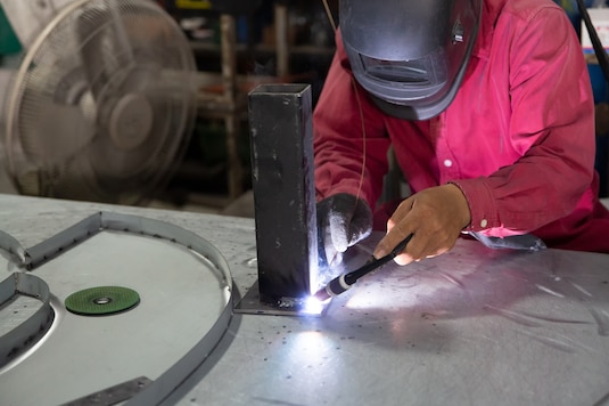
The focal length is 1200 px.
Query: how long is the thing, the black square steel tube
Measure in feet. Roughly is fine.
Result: 1 ft
